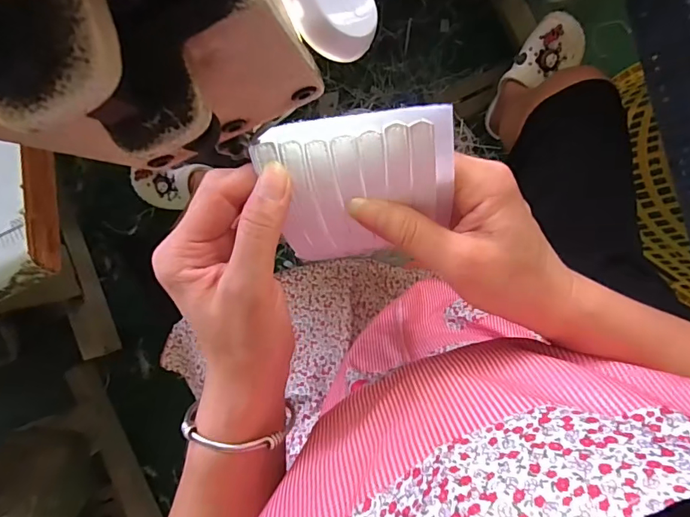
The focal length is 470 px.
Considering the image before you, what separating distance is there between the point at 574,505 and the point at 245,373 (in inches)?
6.39

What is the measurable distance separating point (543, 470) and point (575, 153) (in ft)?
1.339

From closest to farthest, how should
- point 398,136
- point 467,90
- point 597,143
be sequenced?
point 398,136, point 597,143, point 467,90

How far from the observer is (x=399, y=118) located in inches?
8.90

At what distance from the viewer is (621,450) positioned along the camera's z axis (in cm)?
17.4

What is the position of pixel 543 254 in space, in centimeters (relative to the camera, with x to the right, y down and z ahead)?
(11.2, -0.3, 26.2)

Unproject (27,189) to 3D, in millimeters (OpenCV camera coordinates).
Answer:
(-275, -61, 421)

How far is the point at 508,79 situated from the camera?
88.5 cm

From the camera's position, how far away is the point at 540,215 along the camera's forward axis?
0.524 metres

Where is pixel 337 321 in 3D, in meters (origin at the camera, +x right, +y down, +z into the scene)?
(-0.007, 0.076, 0.575)

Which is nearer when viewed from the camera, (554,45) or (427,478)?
(427,478)

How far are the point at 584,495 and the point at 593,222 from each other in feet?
1.256

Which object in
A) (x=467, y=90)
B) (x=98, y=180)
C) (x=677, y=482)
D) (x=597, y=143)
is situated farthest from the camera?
(x=98, y=180)

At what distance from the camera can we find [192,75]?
0.107 m

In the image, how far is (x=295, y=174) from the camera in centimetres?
24.7

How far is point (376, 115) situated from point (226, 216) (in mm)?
94

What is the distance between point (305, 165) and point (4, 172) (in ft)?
1.029

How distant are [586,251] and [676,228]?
421 mm

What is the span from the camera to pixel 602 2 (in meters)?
0.983

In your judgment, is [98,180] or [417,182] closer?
[417,182]

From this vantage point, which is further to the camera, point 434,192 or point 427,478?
point 434,192

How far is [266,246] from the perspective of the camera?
0.238 m

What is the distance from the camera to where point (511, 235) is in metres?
0.250
